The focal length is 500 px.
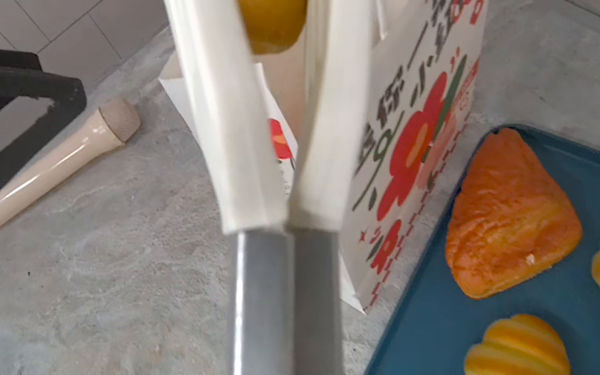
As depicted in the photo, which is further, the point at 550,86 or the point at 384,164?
the point at 550,86

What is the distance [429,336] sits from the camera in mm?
429

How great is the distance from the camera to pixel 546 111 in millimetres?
494

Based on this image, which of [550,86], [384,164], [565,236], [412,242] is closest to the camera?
[384,164]

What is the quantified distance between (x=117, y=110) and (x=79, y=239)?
13.7 cm

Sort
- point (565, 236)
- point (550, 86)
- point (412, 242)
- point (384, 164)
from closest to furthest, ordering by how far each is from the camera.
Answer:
point (384, 164) < point (565, 236) < point (412, 242) < point (550, 86)

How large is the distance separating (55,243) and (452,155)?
0.426m

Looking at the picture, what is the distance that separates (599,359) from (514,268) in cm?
8.1

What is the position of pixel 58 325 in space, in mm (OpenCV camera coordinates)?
(-243, 127, 502)

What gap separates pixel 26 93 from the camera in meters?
0.216

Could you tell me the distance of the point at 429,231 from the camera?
46.8 cm

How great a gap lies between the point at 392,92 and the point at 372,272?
0.182m

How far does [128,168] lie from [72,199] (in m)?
0.071

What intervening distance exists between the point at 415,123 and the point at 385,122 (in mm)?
59

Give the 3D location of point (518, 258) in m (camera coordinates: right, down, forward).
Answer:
(0.172, 0.051, 0.417)

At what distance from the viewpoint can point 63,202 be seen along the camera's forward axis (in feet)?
1.843

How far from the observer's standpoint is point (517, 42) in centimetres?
53.3

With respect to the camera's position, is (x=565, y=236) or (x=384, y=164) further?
(x=565, y=236)

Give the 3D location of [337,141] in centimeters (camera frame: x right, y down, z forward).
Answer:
(0.5, -0.6, 6.8)

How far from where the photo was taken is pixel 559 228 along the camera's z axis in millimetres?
417

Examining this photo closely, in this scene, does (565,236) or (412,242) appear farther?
(412,242)

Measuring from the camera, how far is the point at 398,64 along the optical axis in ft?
0.857

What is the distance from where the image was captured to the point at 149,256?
514 millimetres
